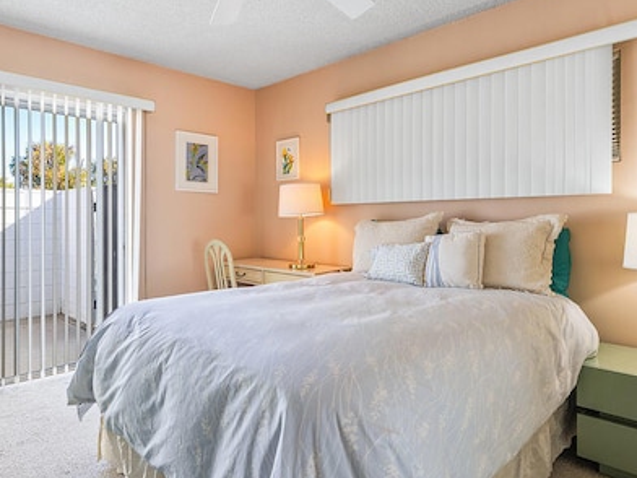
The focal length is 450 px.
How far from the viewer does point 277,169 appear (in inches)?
173

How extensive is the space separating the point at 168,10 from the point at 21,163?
1.49m

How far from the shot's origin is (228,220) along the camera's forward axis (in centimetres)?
441

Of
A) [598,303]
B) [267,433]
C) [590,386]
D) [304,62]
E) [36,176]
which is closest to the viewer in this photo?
[267,433]

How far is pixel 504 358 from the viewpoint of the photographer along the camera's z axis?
65.9 inches

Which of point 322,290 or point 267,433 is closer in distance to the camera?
point 267,433

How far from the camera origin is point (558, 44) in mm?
2573

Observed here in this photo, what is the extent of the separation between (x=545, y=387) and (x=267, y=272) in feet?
7.55

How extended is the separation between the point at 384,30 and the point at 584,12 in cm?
123

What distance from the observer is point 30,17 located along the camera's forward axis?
2.85 m

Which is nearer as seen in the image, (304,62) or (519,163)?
(519,163)

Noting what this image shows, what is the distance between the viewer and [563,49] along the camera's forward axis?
256 cm

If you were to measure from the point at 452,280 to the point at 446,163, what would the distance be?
1.01 meters

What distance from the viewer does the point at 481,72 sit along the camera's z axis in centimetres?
289

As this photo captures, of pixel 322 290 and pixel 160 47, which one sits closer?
pixel 322 290

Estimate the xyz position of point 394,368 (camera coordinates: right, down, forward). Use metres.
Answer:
(0.21, 0.36, 1.28)

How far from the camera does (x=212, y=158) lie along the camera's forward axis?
13.9 ft

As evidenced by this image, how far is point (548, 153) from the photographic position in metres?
2.68

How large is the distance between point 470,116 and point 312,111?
5.04ft

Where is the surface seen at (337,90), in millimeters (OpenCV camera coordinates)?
(155, -1292, 3869)

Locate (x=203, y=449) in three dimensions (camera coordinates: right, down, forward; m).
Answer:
(-0.34, 0.61, 1.31)

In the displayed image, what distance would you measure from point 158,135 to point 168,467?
3044 millimetres

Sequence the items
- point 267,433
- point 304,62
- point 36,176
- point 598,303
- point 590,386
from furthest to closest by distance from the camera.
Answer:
point 304,62
point 36,176
point 598,303
point 590,386
point 267,433
